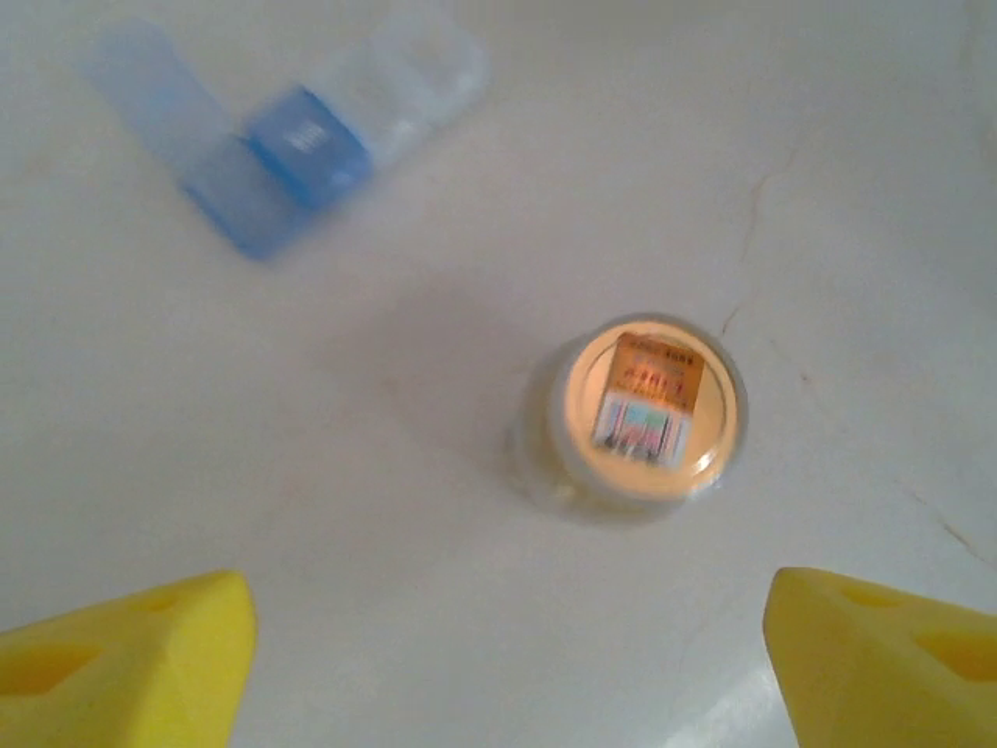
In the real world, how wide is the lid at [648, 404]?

~3.9 centimetres

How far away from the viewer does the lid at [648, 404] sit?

~12.4 centimetres

